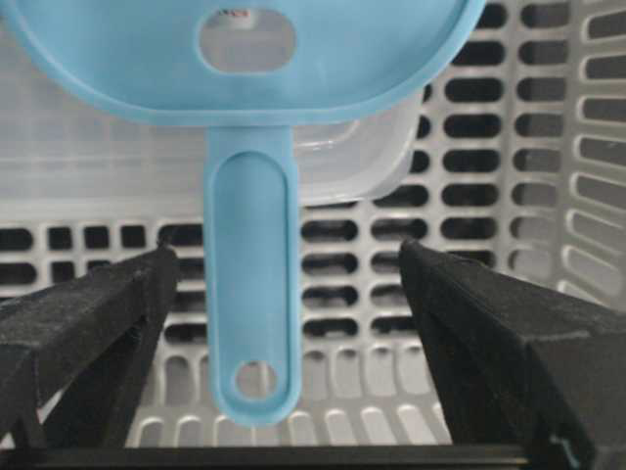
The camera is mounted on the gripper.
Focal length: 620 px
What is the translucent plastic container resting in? It is resting in the grey basket.
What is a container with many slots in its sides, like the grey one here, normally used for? It is normally used for holding and storing things while letting air or water pass through.
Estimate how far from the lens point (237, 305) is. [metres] I'd estimate 0.170 m.
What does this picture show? A light blue plastic item with a long handle lies over a translucent plastic container and a grey slotted basket, with two dark gripper fingers at the lower edges.
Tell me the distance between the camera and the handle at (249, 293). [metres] It's roughly 0.170 m from the lens.
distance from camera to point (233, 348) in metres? The camera is 0.172 m from point (233, 348).
